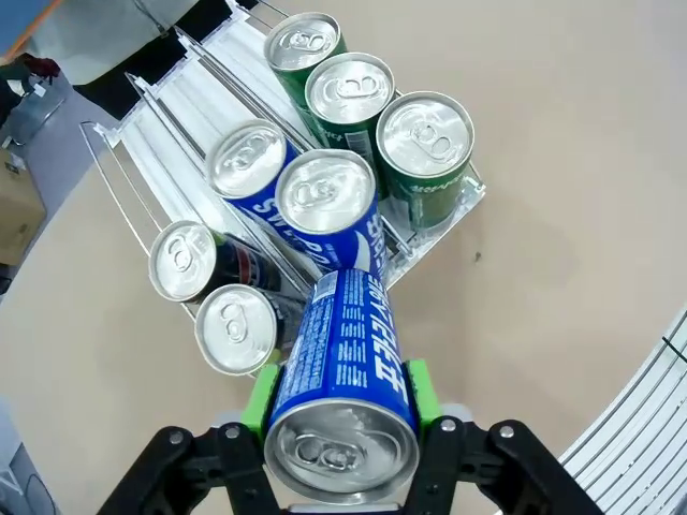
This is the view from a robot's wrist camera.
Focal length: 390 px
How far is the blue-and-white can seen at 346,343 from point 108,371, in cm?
I get 36.6 cm.
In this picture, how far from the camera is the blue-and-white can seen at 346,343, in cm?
Maybe 13.5 cm.
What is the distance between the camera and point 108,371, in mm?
Depth: 367 mm.
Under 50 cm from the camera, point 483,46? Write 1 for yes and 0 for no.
1
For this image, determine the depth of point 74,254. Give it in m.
It's roughly 0.403 m from the lens.
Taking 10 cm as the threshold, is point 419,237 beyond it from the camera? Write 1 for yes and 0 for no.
1
